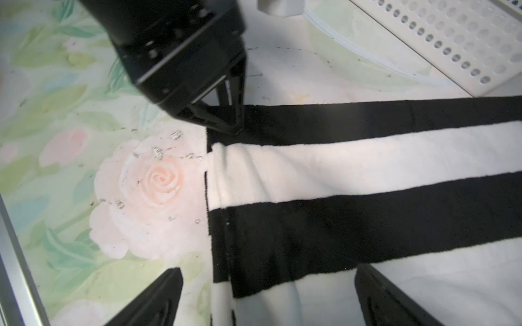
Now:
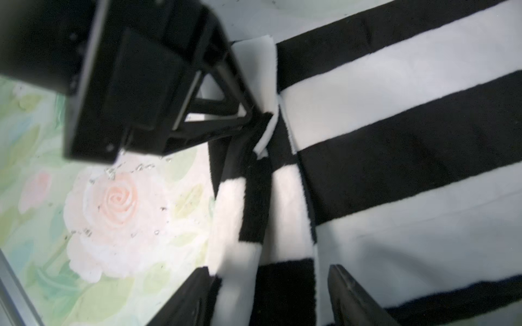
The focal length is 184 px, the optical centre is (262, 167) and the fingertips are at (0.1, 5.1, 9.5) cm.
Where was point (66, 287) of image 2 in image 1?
[80, 257]
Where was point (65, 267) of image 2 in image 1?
[84, 236]
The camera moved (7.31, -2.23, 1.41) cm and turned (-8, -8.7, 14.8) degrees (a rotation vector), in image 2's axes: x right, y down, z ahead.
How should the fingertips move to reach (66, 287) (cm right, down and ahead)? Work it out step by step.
In image 1: (80, 257)
Lens distortion: small
Without the rotation = (80, 257) rotated by (8, 8.7, -14.8) degrees = (157, 252)
Disparity in x = 157 − 66 = 91 px
Pixels from centre = 157 − 262 = -105 px
Depth = (focal length × move right − pixels from centre × move ahead) / disparity = (184 × 7.31 − (-105) × 1.41) / 91 = (1345.04 − (-148.05)) / 91 = 1493.09 / 91 = 16.4 cm
Right of the camera ≈ -17.6 cm
Down from the camera ≈ 10.0 cm
From the fingertips = (right, down, depth) − fingertips = (-17.6, 10.0, 16.4) − (0.1, 5.1, 9.5) = (-17.7, 4.9, 6.9) cm
Between the fingers? no
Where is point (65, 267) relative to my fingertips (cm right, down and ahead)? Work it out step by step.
In image 1: (84, 236)
Lens distortion: small
Without the rotation = (84, 236) rotated by (8, 8.7, -14.8) degrees = (154, 235)
Disparity in x = 154 − 65 = 89 px
Pixels from centre = 154 − 262 = -108 px
Depth = (focal length × move right − pixels from centre × move ahead) / disparity = (184 × 7.31 − (-108) × 1.41) / 89 = (1345.04 − (-152.28)) / 89 = 1497.32 / 89 = 16.8 cm
Right of the camera ≈ -18.1 cm
Down from the camera ≈ 8.5 cm
From the fingertips = (right, down, depth) − fingertips = (-18.1, 8.5, 16.8) − (0.1, 5.1, 9.5) = (-18.2, 3.4, 7.3) cm
Between the fingers? no
